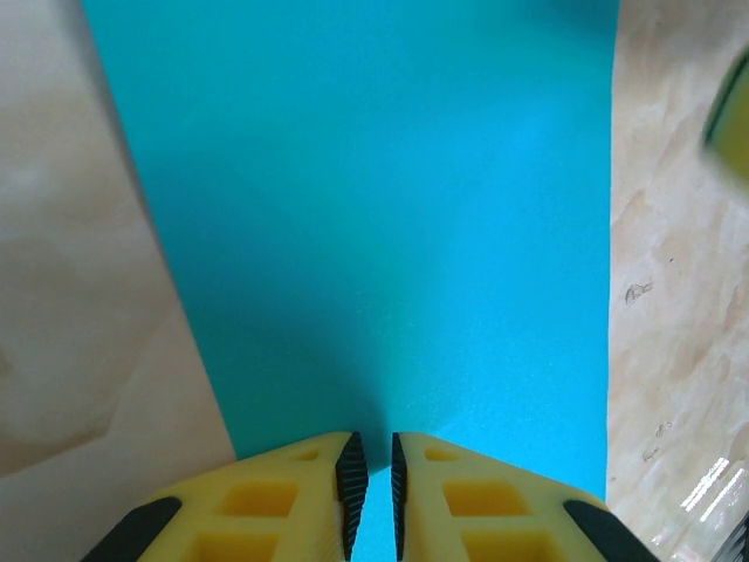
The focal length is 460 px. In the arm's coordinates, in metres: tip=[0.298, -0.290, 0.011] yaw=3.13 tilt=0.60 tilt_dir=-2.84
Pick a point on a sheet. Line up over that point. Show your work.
Sheet: at (398, 233)
Going straight down, the gripper lands at: (370, 453)
Gap right in the picture: about 0.004 m
Gap up in the picture: about 0.045 m
Picture right, in the arm's axes = (cos(yaw), sin(yaw)) = (cos(3.13), sin(3.13)) = (-1.000, 0.012)
Picture up, in the arm's axes = (-sin(yaw), cos(yaw)) = (-0.012, -1.000)
Move = gap right * picture right + gap up * picture up = 0.004 * (-1.000, 0.012) + 0.045 * (-0.012, -1.000) = (-0.005, -0.045) m
Target = tip + move = (0.298, -0.290) + (-0.005, -0.045) = (0.293, -0.335) m
Length of the move = sqrt((-0.005)^2 + (-0.045)^2) = 0.045 m
Lined up before moving (within 0.02 m)? 0.045 >= 0.02, so no
